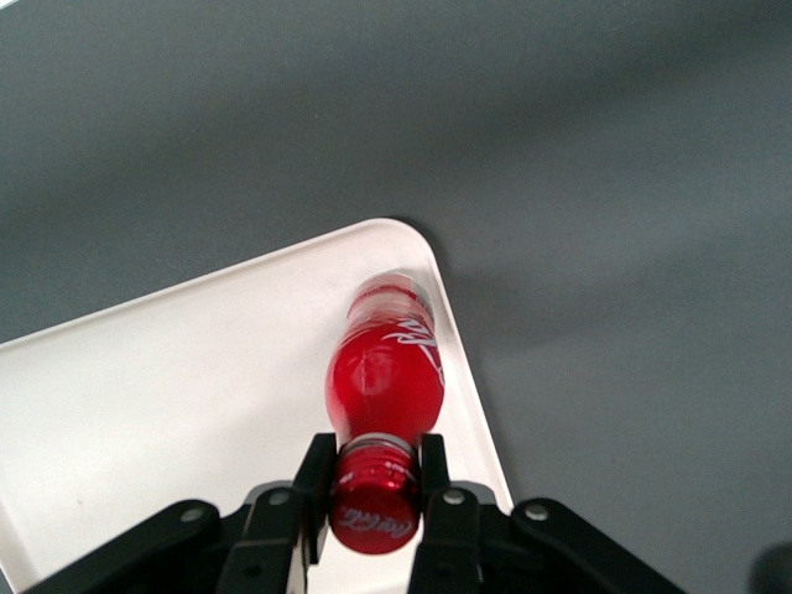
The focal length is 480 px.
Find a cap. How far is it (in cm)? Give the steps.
Position in the image: (375, 506)
Endpoints: (374, 433), (374, 553)
Apparent size = 553 - 433 = 120 px
True size ≈ 3.3 cm
Distance from the camera = focal length * true size / apparent size = 480 * 3.3 / 120 = 13.2 cm
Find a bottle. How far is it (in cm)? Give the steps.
Position in the image: (384, 383)
Endpoints: (328, 413), (438, 413)
Apparent size = 438 - 328 = 110 px
True size ≈ 4.3 cm
Distance from the camera = focal length * true size / apparent size = 480 * 4.3 / 110 = 18.8 cm
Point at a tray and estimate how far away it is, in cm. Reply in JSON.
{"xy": [180, 392], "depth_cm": 32.9}
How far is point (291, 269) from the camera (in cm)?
30.9
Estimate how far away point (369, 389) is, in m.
0.178
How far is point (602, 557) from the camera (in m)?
0.087
